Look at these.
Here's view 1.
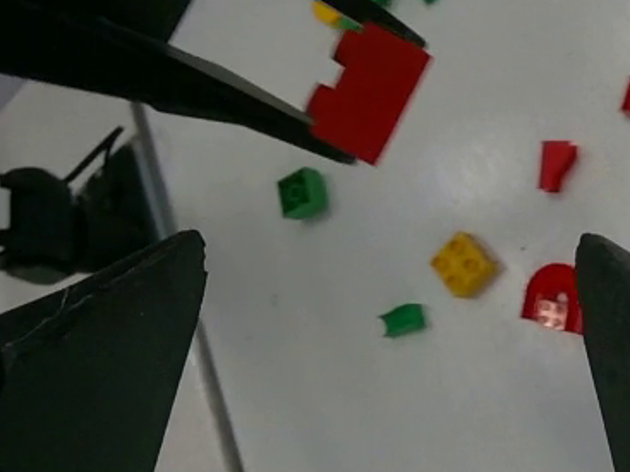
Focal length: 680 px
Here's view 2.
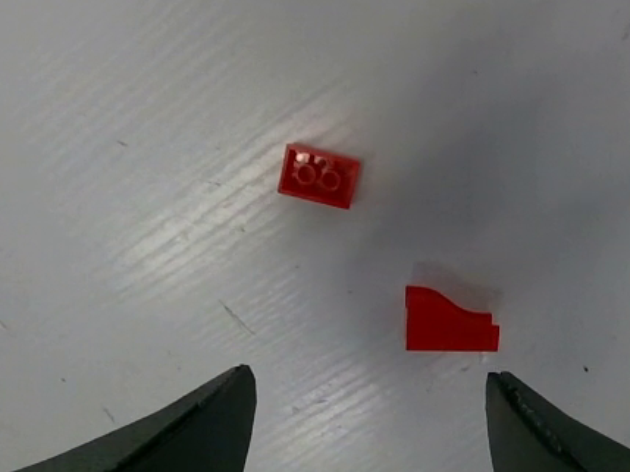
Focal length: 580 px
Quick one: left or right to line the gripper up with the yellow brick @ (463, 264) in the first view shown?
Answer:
right
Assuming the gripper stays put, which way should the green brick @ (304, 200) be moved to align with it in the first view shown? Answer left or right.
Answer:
right
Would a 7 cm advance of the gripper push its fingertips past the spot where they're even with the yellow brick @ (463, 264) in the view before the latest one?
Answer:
No.
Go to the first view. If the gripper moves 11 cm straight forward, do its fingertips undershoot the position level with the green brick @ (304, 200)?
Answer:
Yes.
